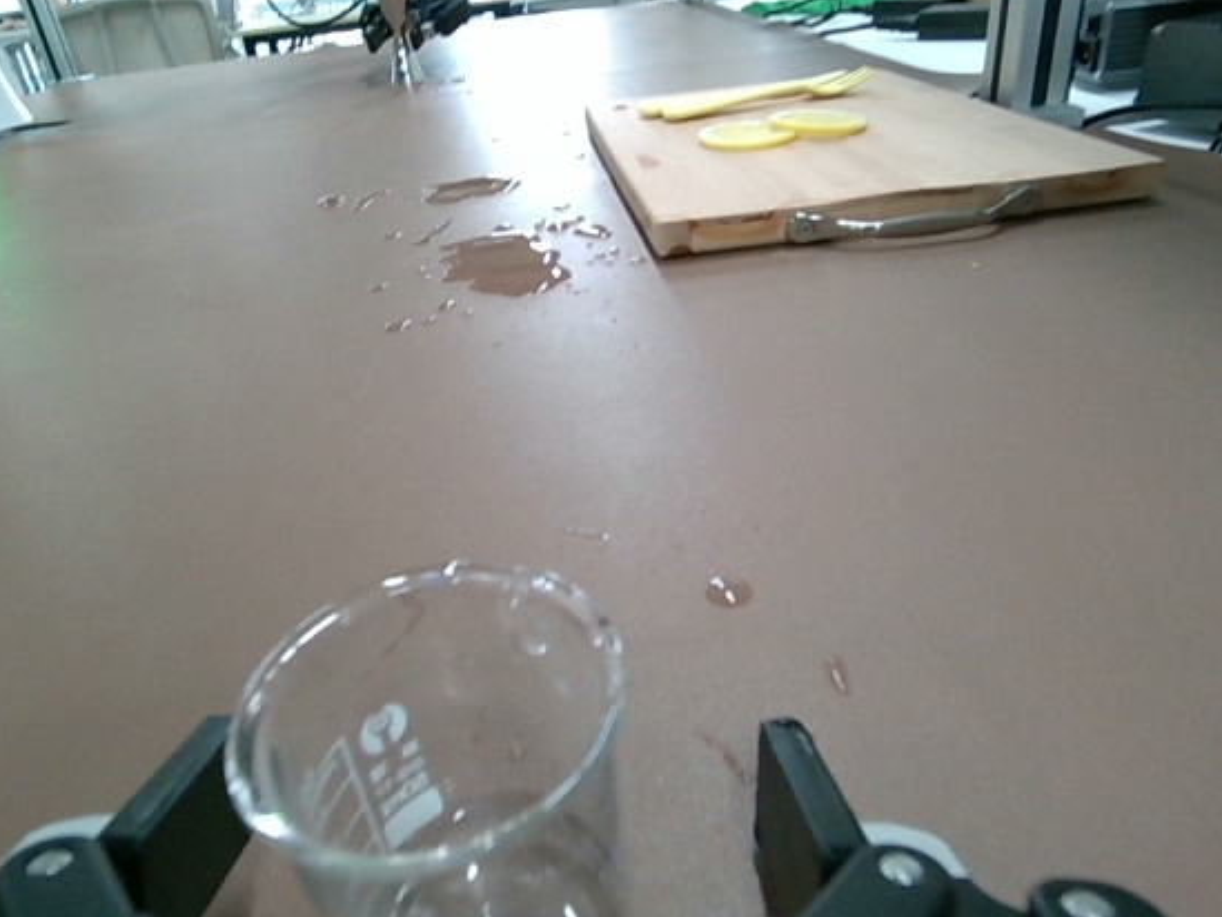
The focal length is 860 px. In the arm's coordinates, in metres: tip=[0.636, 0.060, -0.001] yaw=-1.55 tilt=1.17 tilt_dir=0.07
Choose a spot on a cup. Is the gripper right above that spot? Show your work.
Cup: pixel (435, 755)
Going straight down, the gripper lands at: (512, 738)
Gap right in the image: about -0.014 m
Gap up in the image: about -0.005 m
Image right, in the arm's axes = (cos(yaw), sin(yaw)) = (cos(-1.55), sin(-1.55)) = (0.021, -1.000)
Image up, in the arm's axes = (-sin(yaw), cos(yaw)) = (1.000, 0.021)
Move = gap right * image right + gap up * image up = -0.014 * (0.021, -1.000) + (-0.005) * (1.000, 0.021) = (-0.005, 0.014) m
New position = tip + move = (0.636, 0.060) + (-0.005, 0.014) = (0.631, 0.074) m
Distance to move = sqrt((-0.005)^2 + 0.014^2) = 0.015 m
Lined up (within 0.02 m)? 0.015 < 0.02, so yes
